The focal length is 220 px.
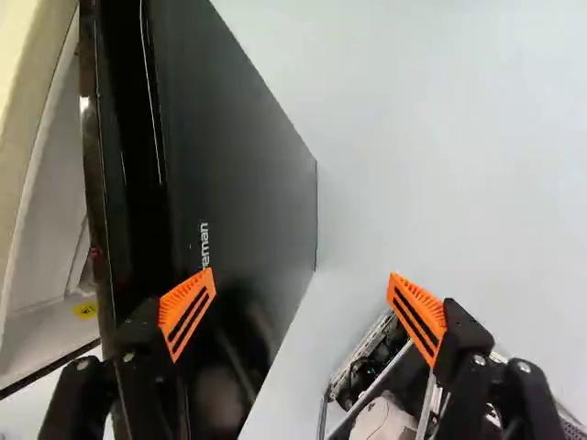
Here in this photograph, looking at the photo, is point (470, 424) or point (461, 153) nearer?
point (470, 424)

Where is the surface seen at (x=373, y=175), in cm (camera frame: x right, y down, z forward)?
(27.2, -20.6, 83.7)

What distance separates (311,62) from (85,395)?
1.05 metres

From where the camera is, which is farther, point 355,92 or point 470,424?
point 355,92

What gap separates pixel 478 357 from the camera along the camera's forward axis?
4.16 inches

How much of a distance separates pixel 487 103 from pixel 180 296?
1049mm

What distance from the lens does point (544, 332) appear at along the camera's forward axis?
0.75 meters

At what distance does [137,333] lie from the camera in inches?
4.33

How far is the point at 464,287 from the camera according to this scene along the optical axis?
2.622ft

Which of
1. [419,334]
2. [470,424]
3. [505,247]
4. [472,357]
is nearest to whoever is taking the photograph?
[470,424]

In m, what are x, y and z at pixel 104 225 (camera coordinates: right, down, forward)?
(-0.137, -0.003, 0.150)

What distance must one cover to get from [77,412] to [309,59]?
1.07m

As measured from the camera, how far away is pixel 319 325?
92.4cm

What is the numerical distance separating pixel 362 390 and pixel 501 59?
4.088ft

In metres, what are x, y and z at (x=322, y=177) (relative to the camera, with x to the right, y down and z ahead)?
(0.080, -0.209, 0.877)

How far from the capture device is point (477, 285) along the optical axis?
2.591 ft

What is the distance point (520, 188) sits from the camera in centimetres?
74.2

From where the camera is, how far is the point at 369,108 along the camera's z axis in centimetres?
81.9

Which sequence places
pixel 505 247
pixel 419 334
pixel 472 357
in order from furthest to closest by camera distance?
pixel 505 247 > pixel 419 334 > pixel 472 357

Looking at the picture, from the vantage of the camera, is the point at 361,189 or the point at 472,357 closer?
the point at 472,357

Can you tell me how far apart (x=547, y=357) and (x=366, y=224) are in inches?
31.50

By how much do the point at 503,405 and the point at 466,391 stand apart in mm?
33

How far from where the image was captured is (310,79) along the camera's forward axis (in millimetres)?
852
